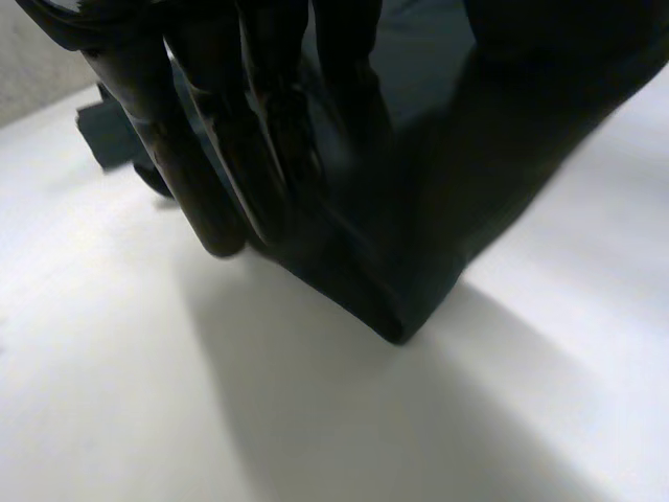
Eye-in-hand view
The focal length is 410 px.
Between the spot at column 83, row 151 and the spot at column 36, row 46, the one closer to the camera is the spot at column 83, row 151.
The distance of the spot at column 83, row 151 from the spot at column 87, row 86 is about 27.0 centimetres.
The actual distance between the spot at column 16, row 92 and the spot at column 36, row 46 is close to 7.4 centimetres.
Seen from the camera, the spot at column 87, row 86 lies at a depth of 64.2 centimetres.
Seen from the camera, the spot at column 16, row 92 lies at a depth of 60.4 centimetres.
